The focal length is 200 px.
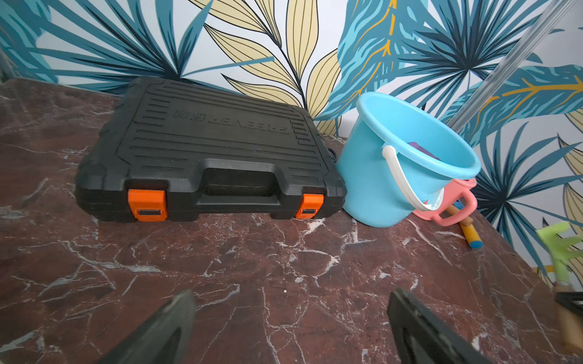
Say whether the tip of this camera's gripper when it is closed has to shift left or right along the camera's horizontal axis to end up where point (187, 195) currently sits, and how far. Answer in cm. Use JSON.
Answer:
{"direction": "left", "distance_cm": 13.1}

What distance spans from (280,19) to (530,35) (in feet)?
2.30

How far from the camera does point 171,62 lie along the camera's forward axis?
45.2 centimetres

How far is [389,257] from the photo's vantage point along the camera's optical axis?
38.2 centimetres

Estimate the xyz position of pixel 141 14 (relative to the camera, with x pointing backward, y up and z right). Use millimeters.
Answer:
(-391, 300, -287)

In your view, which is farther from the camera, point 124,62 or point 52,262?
point 124,62

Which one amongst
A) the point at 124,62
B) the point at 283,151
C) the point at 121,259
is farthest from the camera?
the point at 124,62

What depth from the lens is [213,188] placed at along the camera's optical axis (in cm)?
31.1

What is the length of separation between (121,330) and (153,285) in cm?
4.4

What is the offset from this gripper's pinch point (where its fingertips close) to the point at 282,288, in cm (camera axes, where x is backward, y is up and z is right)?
(-18.8, -8.9, -1.1)

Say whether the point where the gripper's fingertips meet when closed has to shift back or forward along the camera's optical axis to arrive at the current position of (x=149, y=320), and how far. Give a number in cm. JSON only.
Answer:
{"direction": "back", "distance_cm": 2.2}

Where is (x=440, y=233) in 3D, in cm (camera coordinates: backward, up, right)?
(-47.8, -11.4, 35.0)

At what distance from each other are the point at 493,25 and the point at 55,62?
1038 millimetres

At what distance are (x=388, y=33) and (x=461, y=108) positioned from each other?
0.42 meters

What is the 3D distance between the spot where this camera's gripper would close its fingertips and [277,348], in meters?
0.19

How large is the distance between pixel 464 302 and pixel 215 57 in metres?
0.68

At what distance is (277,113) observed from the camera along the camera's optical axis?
1.463 ft

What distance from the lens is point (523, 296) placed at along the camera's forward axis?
42.4 cm

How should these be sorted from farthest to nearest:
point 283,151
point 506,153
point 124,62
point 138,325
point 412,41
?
point 506,153 > point 412,41 > point 124,62 > point 283,151 > point 138,325

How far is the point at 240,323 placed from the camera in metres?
0.24

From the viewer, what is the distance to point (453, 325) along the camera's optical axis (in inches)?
12.93

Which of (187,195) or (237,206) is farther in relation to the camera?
(237,206)

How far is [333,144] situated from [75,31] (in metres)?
0.60

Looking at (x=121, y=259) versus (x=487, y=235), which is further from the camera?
(x=487, y=235)

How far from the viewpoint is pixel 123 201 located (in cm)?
23.9

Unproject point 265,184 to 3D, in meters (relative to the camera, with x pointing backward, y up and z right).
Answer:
(-0.336, -0.005, -0.042)

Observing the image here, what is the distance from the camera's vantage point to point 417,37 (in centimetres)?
52.7
